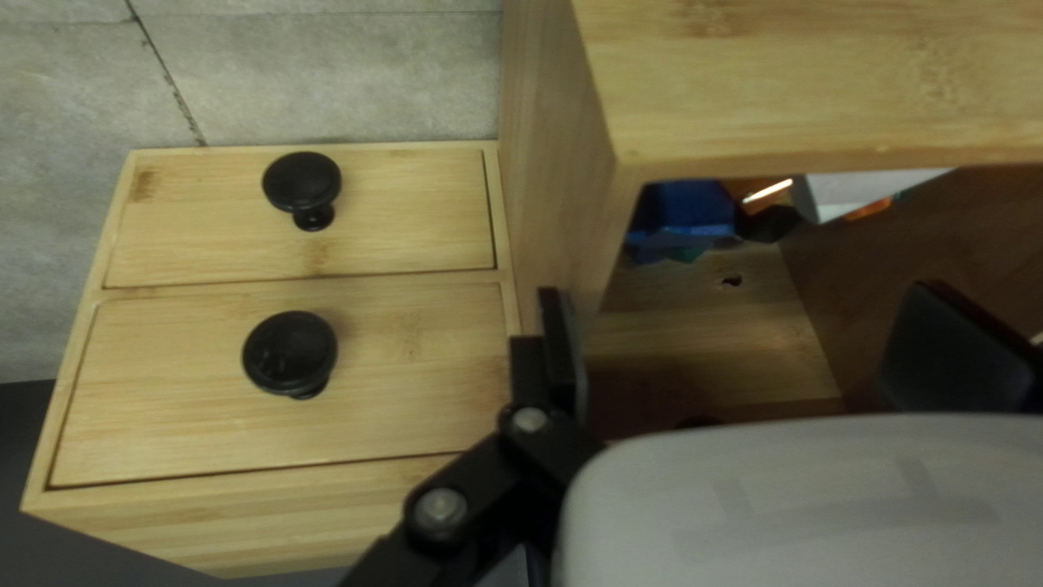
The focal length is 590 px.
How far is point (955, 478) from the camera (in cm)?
7.3
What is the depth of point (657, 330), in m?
0.288
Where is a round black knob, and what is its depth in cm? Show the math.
Pixel: (291, 343)
Edges: (245, 343), (335, 362)
Apparent span = √((335 - 245)² + (362 - 343)²) = 92 px
Actual span ≈ 3.0 cm
Depth = focal length × actual span / apparent span = 590 × 3.0 / 92 = 19.2 cm
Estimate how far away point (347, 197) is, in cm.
26.2
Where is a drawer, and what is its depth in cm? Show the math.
Pixel: (204, 233)
Edges: (119, 219), (488, 201)
Apparent span = √((488 - 119)² + (219 - 201)²) = 369 px
Actual span ≈ 15.6 cm
Depth = focal length × actual span / apparent span = 590 × 15.6 / 369 = 24.9 cm
